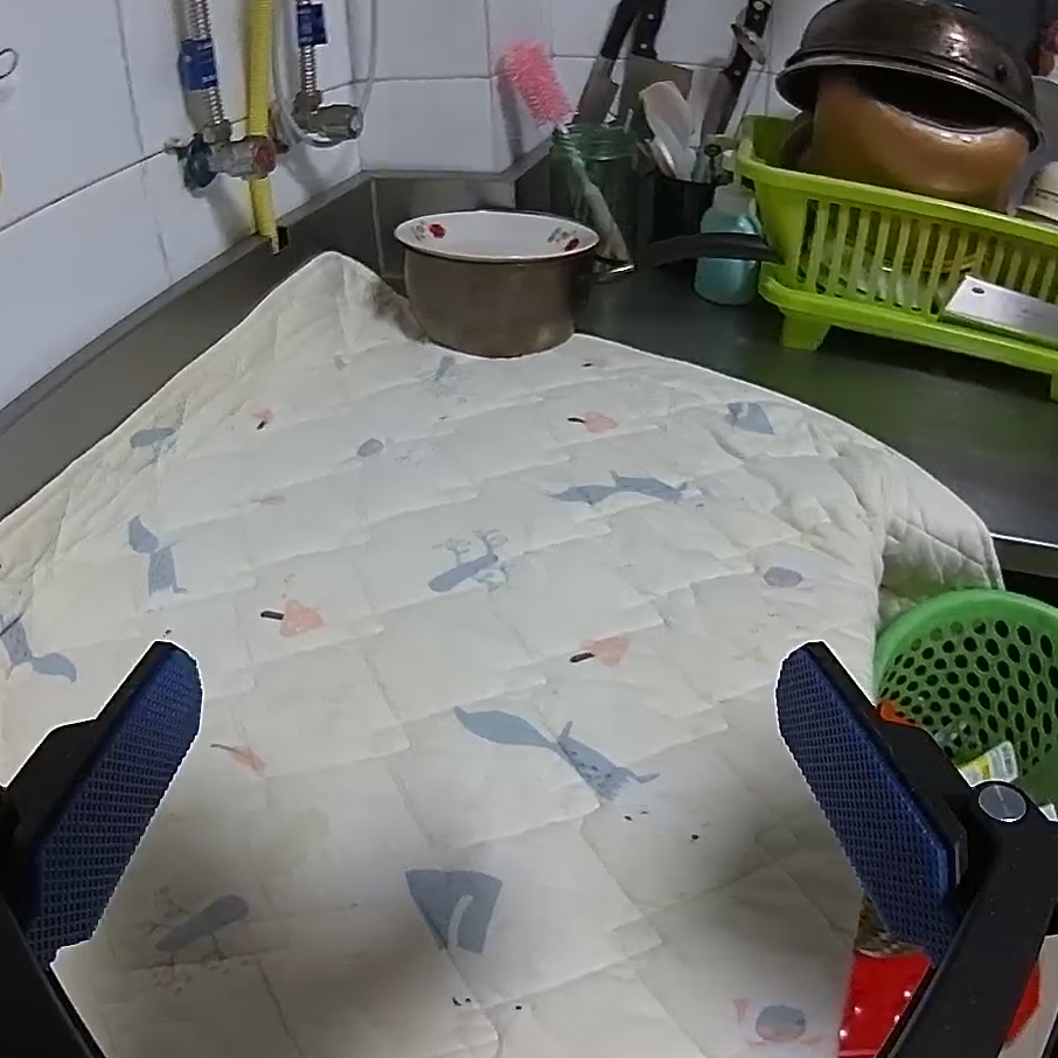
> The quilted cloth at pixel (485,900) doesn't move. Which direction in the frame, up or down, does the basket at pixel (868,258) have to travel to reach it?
down
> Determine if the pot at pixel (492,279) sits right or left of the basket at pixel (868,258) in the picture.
left
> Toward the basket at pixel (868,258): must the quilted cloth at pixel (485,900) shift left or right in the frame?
right
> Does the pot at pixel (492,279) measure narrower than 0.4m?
yes
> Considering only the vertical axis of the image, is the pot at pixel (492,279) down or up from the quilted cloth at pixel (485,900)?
up
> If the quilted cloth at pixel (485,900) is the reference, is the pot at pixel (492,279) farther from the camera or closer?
farther
